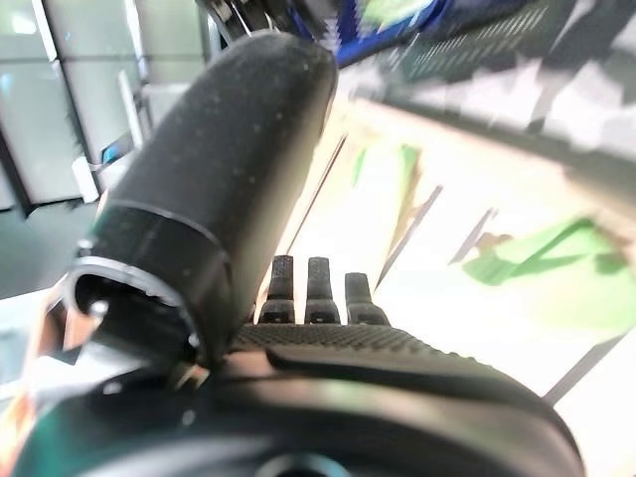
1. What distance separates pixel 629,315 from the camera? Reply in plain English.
From the lens, pixel 629,315 is about 208 millimetres away.
